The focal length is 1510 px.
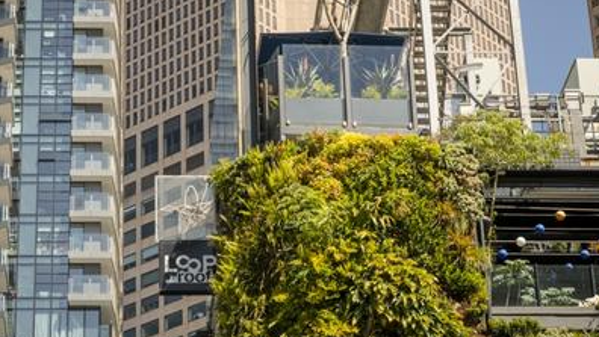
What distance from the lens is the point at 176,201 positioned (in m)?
44.2

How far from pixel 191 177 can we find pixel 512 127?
516 inches

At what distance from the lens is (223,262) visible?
33519mm

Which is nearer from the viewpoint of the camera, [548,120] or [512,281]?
[512,281]

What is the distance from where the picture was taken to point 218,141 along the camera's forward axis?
5005 cm

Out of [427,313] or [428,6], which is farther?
[428,6]

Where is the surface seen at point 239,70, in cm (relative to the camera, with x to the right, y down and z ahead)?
(-176, -289, 4443)

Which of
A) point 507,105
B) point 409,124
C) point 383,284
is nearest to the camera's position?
point 383,284

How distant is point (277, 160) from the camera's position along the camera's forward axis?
34290 mm

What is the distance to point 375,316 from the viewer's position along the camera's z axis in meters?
30.8

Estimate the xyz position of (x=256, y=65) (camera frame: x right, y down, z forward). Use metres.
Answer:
(-1.17, -2.81, 41.20)

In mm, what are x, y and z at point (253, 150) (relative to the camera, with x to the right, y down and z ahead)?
(-1072, -422, 35139)

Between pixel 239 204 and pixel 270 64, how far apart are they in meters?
6.52

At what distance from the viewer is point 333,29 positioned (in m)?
40.1

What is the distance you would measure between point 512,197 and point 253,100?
30.0ft

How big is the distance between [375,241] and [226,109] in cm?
1690

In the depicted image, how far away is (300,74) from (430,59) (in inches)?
192

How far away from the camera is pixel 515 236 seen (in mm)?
34879

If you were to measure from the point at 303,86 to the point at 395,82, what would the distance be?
96.7 inches

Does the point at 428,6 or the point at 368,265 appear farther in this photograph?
the point at 428,6

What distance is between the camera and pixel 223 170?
35.1m

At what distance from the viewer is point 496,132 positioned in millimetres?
34423

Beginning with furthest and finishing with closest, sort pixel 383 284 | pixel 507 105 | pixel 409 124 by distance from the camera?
pixel 507 105 > pixel 409 124 > pixel 383 284
